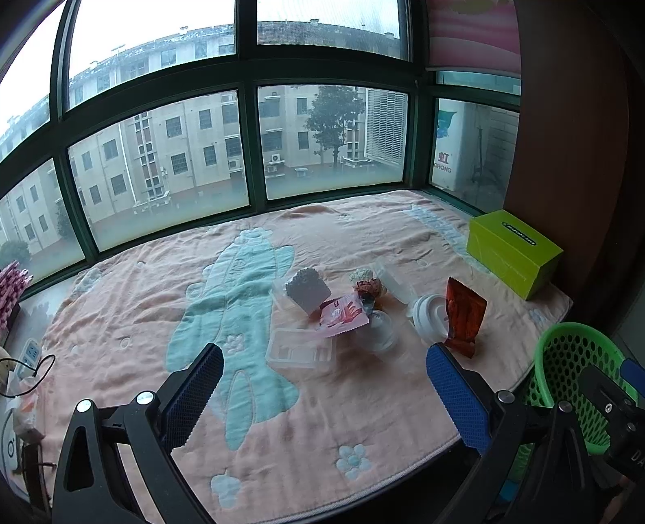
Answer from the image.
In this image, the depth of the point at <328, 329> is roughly 12 inches.
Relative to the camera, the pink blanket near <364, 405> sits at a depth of 10 inches.
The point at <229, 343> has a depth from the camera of 14 inches.
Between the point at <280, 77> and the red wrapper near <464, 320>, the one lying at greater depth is the point at <280, 77>.
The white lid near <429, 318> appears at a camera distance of 13 inches.
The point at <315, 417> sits 10 inches from the camera.
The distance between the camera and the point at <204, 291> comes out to 18 inches.
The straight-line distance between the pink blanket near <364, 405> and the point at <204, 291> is 14 inches.
